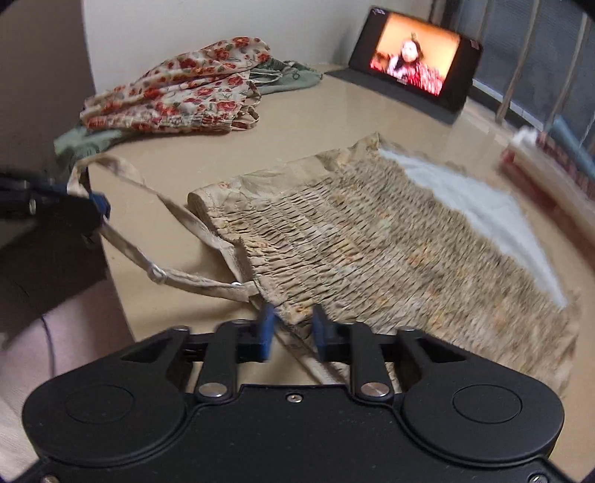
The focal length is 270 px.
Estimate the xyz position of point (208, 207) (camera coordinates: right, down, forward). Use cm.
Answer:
(-6.9, -2.7, 21.3)

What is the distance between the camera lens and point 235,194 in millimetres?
236

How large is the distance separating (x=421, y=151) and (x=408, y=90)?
0.30 metres

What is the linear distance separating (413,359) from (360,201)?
19.9 cm

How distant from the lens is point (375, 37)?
1.699 ft

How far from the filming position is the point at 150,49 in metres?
0.34

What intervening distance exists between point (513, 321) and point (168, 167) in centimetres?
36.5

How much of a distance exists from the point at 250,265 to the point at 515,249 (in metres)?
0.28

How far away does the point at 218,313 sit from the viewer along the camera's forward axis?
0.560ft

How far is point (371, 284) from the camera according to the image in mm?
195

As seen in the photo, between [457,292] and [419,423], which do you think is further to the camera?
[457,292]

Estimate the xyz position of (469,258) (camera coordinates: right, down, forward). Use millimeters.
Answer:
(160, 17, 217)

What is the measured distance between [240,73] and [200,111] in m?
0.15

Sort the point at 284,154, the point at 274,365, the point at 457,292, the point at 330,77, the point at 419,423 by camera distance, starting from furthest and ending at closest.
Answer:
the point at 330,77 → the point at 284,154 → the point at 457,292 → the point at 274,365 → the point at 419,423

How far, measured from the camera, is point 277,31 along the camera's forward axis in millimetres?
461

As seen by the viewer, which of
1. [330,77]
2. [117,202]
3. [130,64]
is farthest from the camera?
[330,77]

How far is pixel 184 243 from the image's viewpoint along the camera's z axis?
0.667 ft

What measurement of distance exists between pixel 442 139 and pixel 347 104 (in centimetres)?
16.9

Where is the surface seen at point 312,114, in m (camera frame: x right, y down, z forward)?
(0.025, -0.182, 0.369)

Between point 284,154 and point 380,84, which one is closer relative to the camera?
point 284,154

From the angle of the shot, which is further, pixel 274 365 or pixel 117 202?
pixel 117 202

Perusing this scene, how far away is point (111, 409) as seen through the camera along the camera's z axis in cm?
4.0

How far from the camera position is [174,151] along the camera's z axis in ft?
0.92
